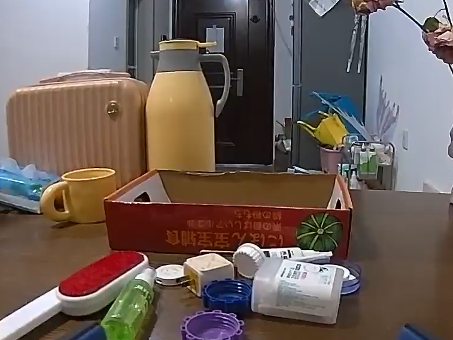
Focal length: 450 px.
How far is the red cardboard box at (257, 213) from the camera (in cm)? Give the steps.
Real size: about 32.8 cm
Opposite edges: (104, 210), (351, 215)
Apparent size = sqrt((351 - 104)^2 + (215 - 210)^2) = 247 px
Distance = focal length * real size / apparent size = 450 * 32.8 / 247 = 59.8 cm
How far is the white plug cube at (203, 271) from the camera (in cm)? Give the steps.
Real size: about 4.9 cm
Opposite edges: (187, 281), (226, 259)
Apparent size = sqrt((226 - 187)^2 + (281 - 259)^2) = 45 px
Distance = focal length * real size / apparent size = 450 * 4.9 / 45 = 49.0 cm
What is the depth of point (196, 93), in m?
0.839
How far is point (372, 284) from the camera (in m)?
0.510
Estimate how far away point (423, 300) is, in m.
0.468
